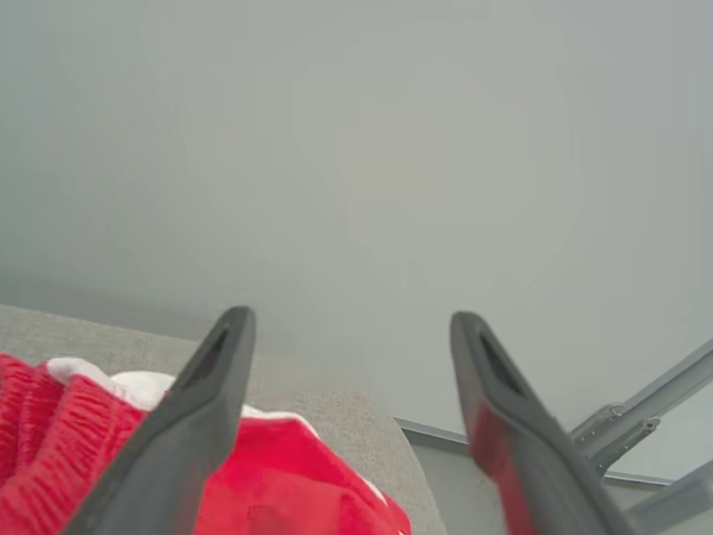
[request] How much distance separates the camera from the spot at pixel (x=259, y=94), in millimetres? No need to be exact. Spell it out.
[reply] four hundred twenty-three millimetres
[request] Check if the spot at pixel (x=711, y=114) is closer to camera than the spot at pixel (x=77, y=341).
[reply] no
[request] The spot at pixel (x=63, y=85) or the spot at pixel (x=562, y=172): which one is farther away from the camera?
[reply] the spot at pixel (x=562, y=172)
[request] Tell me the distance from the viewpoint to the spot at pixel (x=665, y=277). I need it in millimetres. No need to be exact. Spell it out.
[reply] six hundred seven millimetres
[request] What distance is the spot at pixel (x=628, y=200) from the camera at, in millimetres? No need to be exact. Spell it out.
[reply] five hundred twenty-six millimetres
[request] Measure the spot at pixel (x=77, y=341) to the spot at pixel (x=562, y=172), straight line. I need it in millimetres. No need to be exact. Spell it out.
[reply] four hundred fifty-seven millimetres
